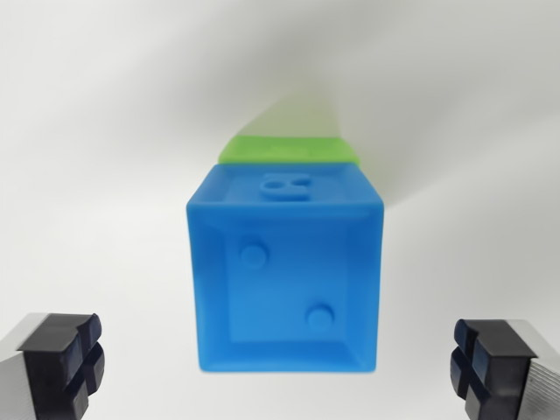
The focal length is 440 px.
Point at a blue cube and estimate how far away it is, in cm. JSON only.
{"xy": [286, 235], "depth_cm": 12.4}
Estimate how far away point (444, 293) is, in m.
0.244
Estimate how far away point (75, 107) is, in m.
0.214
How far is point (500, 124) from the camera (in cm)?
21.6
